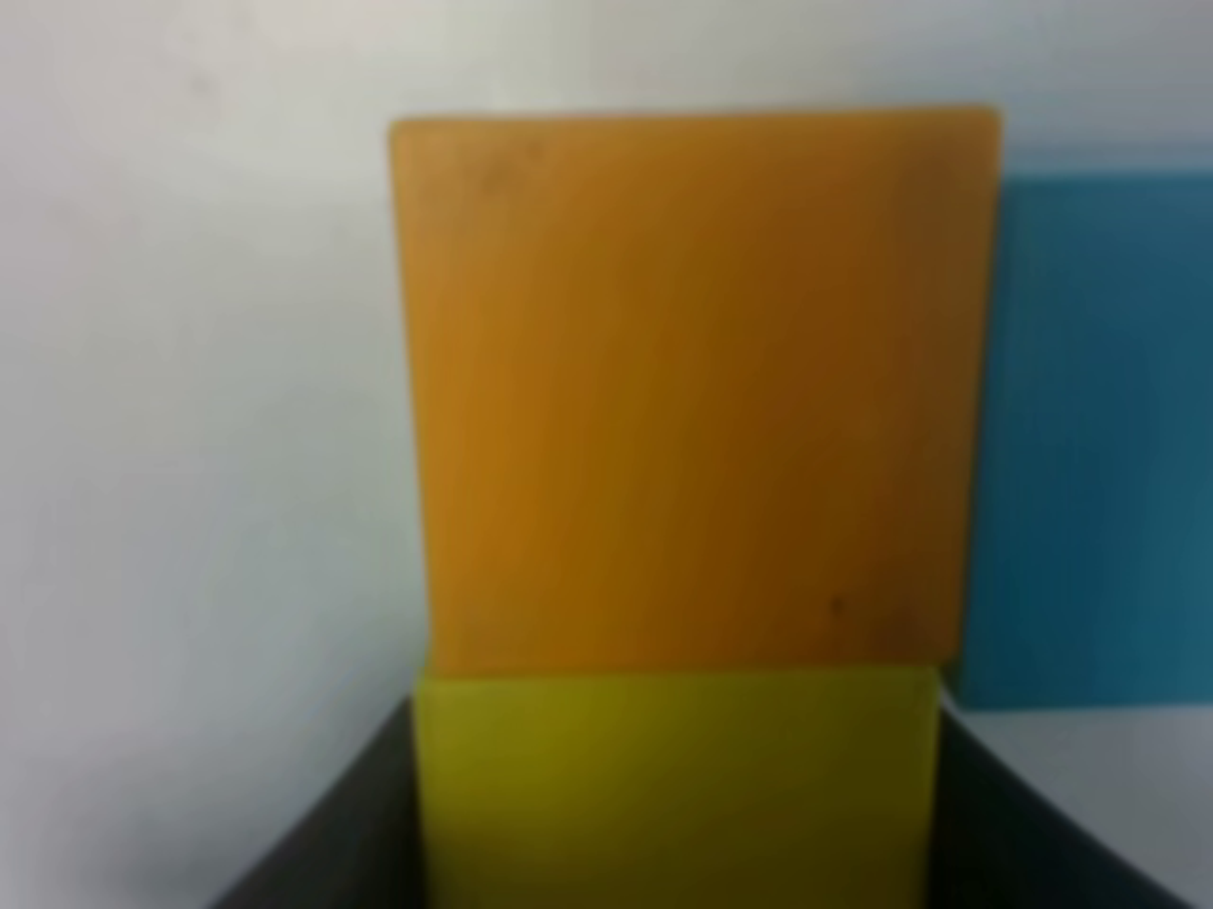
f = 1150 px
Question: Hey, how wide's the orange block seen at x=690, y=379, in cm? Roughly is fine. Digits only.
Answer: 5

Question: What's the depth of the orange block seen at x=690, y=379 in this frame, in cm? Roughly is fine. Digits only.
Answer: 10

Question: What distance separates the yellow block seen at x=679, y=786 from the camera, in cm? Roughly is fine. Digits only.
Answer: 11

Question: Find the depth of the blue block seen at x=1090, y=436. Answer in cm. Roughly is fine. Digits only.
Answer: 10

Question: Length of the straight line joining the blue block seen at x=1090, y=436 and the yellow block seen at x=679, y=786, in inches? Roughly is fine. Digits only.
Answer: 2

